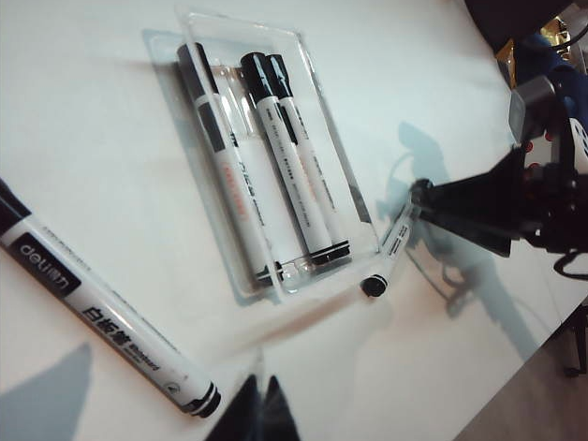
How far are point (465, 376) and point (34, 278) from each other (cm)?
That's roughly 33.1 centimetres.

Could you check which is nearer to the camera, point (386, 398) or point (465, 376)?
Point (386, 398) is the nearer one.

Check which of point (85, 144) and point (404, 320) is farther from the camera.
My answer is point (404, 320).

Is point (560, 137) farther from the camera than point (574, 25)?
No.

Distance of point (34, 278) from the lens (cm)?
I'd say 17.2 centimetres.

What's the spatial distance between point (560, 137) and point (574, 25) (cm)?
Approximately 75.6 centimetres.

